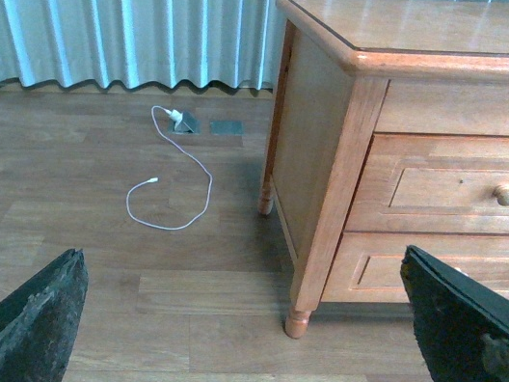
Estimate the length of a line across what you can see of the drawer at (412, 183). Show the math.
Physical span ≈ 18.5 cm
Edges: (359, 183), (501, 185)
Span in pixels = sqrt((501 - 359)^2 + (185 - 183)^2) = 142 px
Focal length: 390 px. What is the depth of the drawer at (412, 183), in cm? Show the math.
Depth = focal length * physical span / span in pixels = 390 * 18.5 / 142 = 50.8 cm
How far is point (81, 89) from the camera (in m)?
1.73
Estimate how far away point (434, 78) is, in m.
0.39
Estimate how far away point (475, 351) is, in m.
0.07
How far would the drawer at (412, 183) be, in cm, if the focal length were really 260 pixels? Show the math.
Depth = focal length * physical span / span in pixels = 260 * 18.5 / 142 = 33.9 cm
